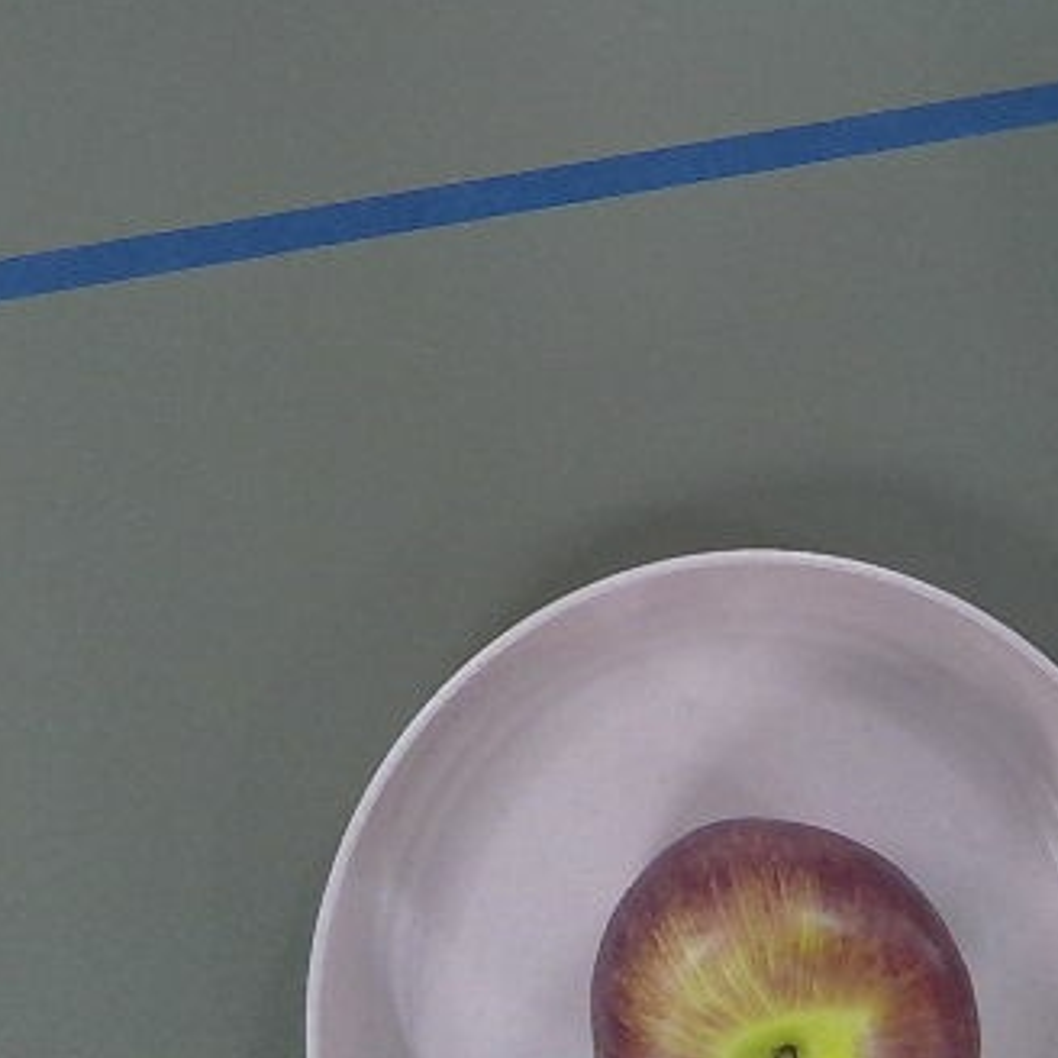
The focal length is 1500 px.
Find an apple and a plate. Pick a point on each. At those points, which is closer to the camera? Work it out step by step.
Apple: at (782, 991), depth ≈ 28.3 cm
Plate: at (827, 691), depth ≈ 35.6 cm
Compare the depths: 28.3 < 35.6
Closer to the camera: apple
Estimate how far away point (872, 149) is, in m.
0.378
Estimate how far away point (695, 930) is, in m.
0.288
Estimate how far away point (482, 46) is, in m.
0.375
